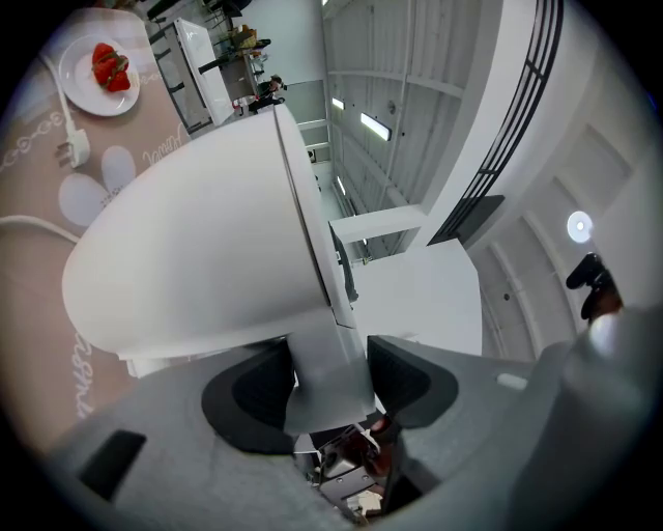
Input: the depth at pixel 443,322? Roughly is fine.
Output: about 2.2 m
Input: Please tell me the depth of pixel 350,190 as seen from the camera. Roughly is fine.
Output: about 5.5 m
Input: Please determine whether pixel 385,146 is closer to the camera than pixel 458,142. Yes or no?
Output: no
Input: How far away does pixel 431,284 sit from the point where this was shot? Roughly is fine.
Output: about 2.5 m
Input: Pixel 334,127 or pixel 443,183: which one is nearer the camera?
Output: pixel 443,183
